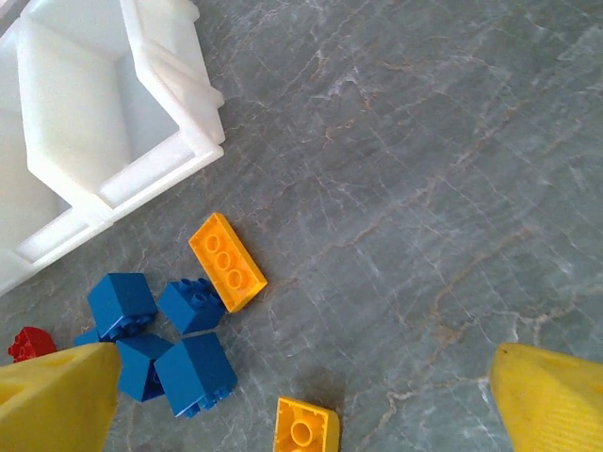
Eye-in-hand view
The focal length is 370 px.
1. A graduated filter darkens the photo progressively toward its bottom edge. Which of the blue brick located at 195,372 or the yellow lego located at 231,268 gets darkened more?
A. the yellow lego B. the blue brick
B
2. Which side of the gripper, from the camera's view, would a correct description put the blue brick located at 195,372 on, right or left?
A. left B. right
A
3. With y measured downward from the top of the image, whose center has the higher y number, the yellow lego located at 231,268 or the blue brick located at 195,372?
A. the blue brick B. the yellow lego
A
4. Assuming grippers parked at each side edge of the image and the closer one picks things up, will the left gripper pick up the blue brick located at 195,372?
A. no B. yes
B
